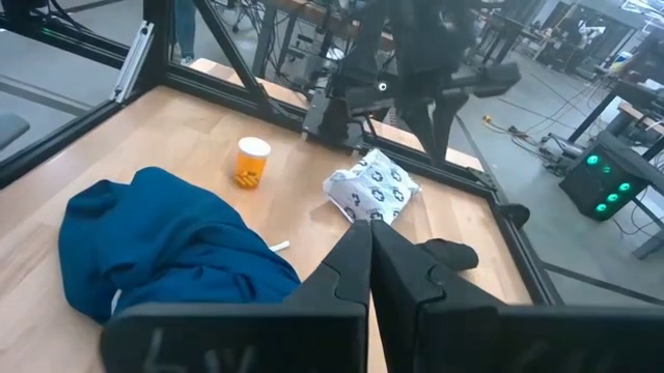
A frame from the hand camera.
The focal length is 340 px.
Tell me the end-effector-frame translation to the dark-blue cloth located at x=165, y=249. 0.152 m left / 0.097 m down / 0.155 m forward
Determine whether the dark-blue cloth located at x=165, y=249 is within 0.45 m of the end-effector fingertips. yes
